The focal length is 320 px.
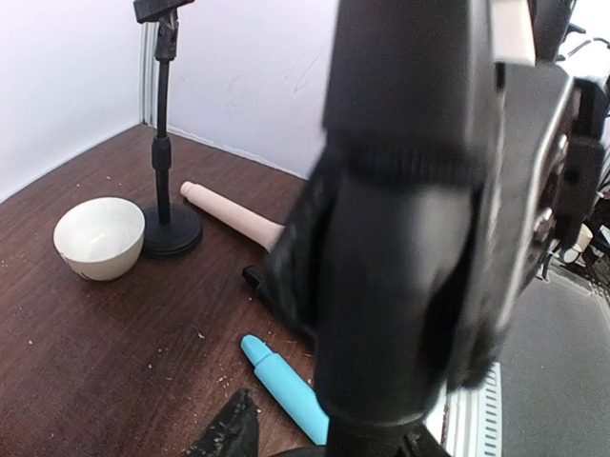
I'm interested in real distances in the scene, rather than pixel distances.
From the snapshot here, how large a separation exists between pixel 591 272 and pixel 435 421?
29.38 inches

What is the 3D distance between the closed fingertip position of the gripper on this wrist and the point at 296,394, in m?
0.205

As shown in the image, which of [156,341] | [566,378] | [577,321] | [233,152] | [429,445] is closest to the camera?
[429,445]

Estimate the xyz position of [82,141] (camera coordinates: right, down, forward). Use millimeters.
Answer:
(-496, -208, 547)

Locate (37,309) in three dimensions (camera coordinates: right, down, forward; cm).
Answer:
(-32.8, 8.6, 27.8)

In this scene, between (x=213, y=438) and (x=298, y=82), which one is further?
(x=298, y=82)

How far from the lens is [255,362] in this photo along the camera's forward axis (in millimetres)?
301

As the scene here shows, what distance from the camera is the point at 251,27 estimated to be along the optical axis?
54.5 centimetres

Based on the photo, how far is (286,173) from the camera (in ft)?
2.057

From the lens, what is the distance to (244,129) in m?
0.683

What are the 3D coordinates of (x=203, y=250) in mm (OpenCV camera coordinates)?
(-151, 18, 423)

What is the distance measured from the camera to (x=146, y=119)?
714 mm

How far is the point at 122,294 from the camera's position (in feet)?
1.100

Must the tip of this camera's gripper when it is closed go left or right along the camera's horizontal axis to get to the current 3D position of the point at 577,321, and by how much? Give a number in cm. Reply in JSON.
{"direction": "right", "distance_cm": 53.5}

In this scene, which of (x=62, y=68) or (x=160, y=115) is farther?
(x=62, y=68)

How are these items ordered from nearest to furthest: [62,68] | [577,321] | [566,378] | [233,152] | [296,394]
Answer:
[296,394]
[566,378]
[62,68]
[577,321]
[233,152]

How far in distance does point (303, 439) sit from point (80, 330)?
0.872ft

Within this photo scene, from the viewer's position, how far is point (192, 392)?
27.6 cm

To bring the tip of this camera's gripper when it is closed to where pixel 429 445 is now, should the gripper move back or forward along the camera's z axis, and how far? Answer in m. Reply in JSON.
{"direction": "back", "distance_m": 0.031}

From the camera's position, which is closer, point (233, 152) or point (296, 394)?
point (296, 394)

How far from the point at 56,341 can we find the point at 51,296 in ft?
0.218

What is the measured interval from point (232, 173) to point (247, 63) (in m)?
0.243

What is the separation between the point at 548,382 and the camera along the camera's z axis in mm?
363

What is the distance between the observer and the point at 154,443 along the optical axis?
8.91 inches

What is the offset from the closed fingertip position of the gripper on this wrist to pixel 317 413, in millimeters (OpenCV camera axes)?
(3, 107, 169)

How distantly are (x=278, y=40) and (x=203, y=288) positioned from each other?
488 mm

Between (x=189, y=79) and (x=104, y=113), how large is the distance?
0.212m
